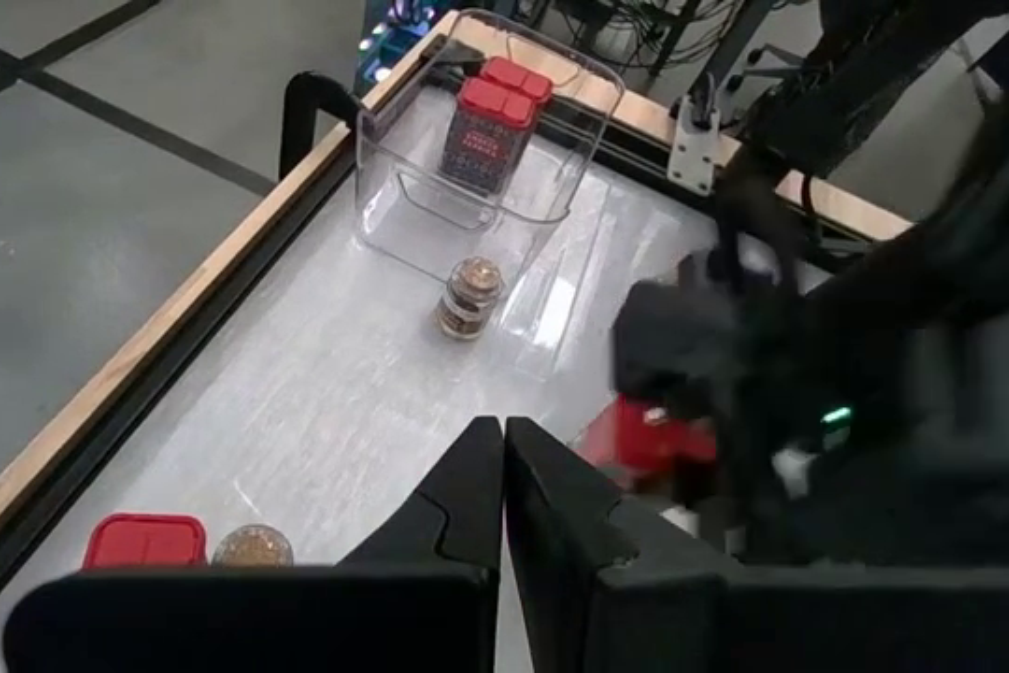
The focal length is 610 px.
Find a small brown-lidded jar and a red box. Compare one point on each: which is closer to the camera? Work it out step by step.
Small brown-lidded jar: pixel (473, 286), depth ≈ 44.3 cm
Red box: pixel (137, 539), depth ≈ 26.7 cm
Comparison: 26.7 < 44.3
Answer: red box
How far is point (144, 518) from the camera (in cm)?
27.2
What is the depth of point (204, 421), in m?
0.390
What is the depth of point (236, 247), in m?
0.464
